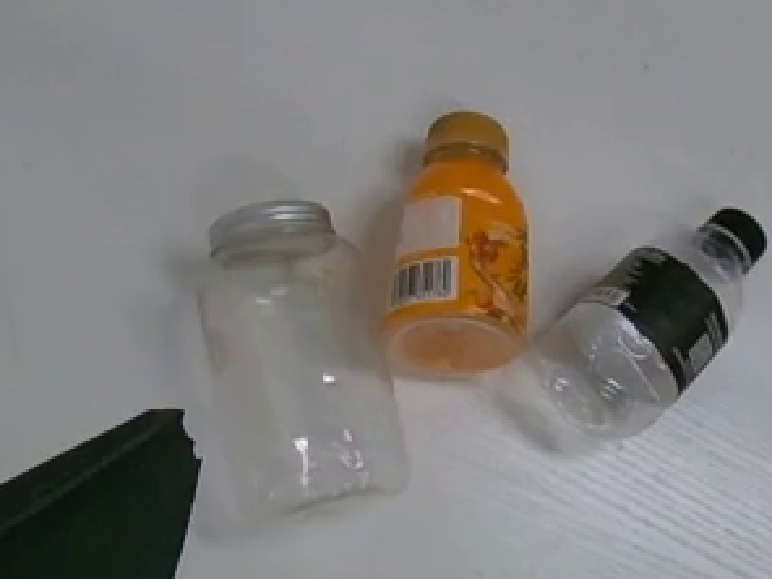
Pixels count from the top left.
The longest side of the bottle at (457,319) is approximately 4.9 inches.
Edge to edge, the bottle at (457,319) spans 2.2 inches.
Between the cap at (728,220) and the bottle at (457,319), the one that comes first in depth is the bottle.
